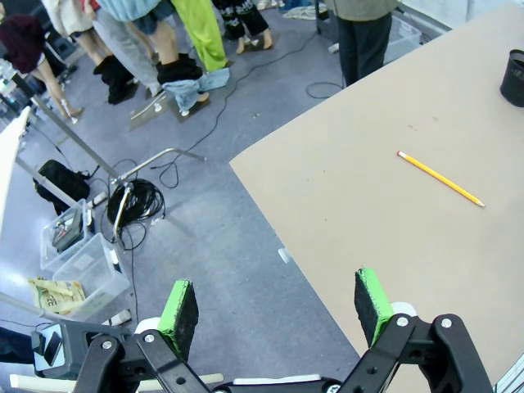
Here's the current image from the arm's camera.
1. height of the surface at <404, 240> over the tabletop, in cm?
It's 0.0 cm up.
